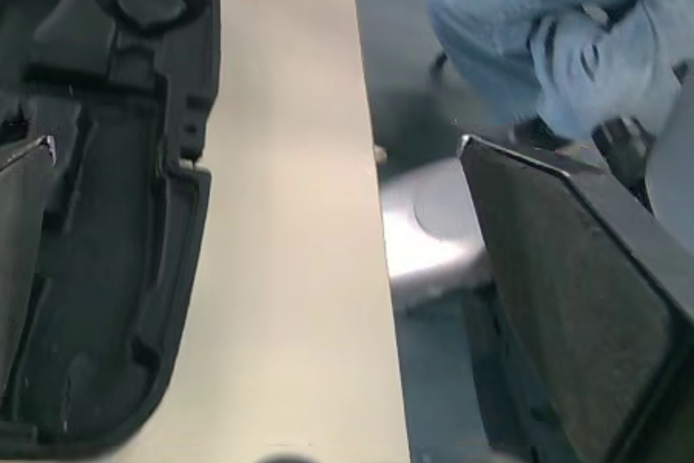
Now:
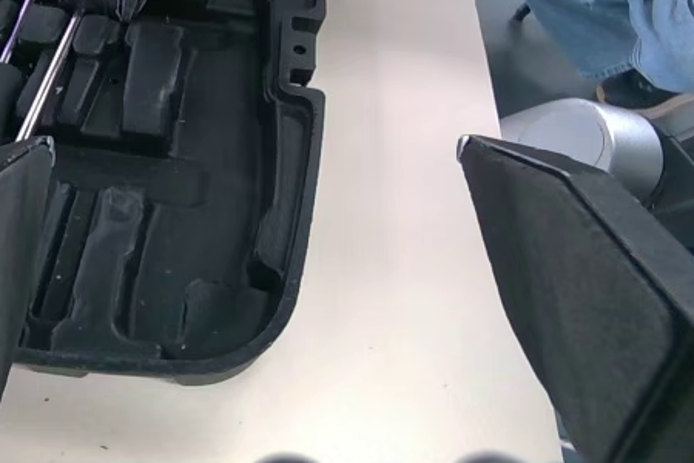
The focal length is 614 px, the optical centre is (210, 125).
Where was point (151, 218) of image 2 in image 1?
[40, 294]
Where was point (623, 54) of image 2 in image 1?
[531, 102]
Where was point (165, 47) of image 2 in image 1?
[63, 122]
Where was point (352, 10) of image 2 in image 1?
[250, 82]
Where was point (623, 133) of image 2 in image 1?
hidden
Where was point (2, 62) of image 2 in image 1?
out of view
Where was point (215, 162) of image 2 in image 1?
[106, 237]
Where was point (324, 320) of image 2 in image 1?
[205, 392]
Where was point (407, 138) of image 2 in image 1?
[295, 209]
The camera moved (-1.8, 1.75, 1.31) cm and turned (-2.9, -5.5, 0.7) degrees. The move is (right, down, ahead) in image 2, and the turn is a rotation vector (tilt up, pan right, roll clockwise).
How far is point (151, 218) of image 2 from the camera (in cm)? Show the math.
Match in image 1: (40, 294)
Lens distortion: small
With the camera's turn undone = (40, 294) rotated by (2.9, 5.5, -0.7) degrees = (106, 259)
Disparity in x = 106 - 151 = -45 px
Pixels from centre = 106 - 210 = -104 px
Depth = (focal length * move right - pixels from centre * move ahead) / disparity = (614 * (-1.8) - (-104) * 1.31) / (-45) = (-1105.2 - (-136.24)) / (-45) = -968.96 / (-45) = 21.5 cm
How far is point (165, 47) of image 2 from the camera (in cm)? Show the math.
Match in image 1: (63, 122)
Lens distortion: small
With the camera's turn undone = (63, 122) rotated by (2.9, 5.5, -0.7) degrees = (124, 93)
Disparity in y = 93 - 47 = 46 px
Pixels from centre = 93 - 125 = -32 px
Depth = (focal length * move down - pixels from centre * move ahead) / disparity = (614 * 1.75 - (-32) * 1.31) / 46 = (1074.5 - (-41.92)) / 46 = 1116.42 / 46 = 24.3 cm
